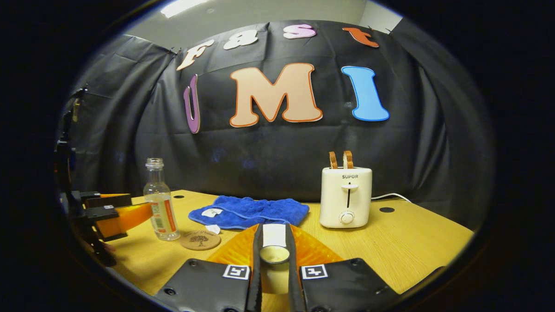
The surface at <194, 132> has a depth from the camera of 66.4 cm.
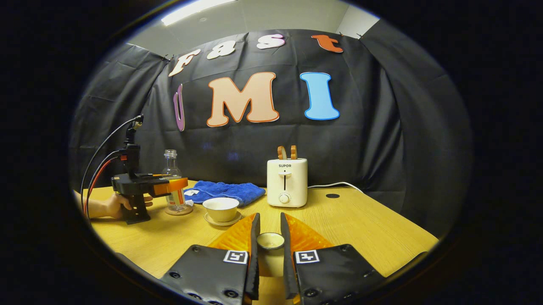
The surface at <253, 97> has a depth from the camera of 61.4 cm.
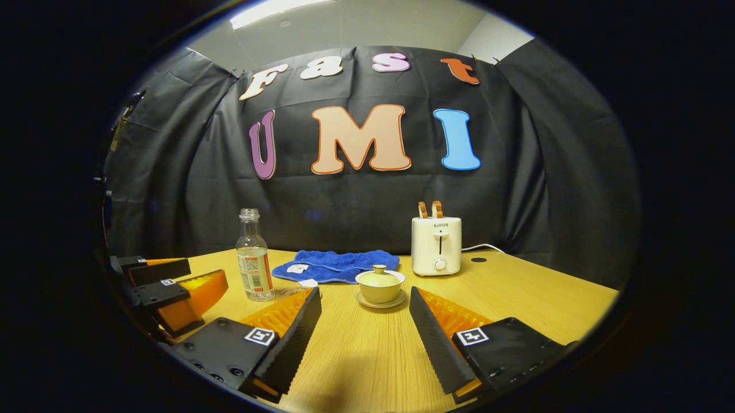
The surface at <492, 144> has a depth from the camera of 59.4 cm.
